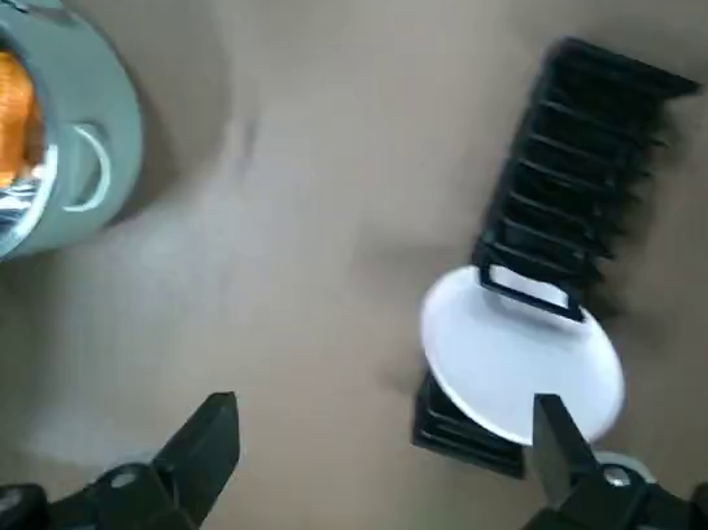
The gripper's remaining advance to be level with the lid at pixel (x=497, y=350) is 28 centimetres.
With the gripper as reference, the lid at pixel (x=497, y=350) sits to the right.
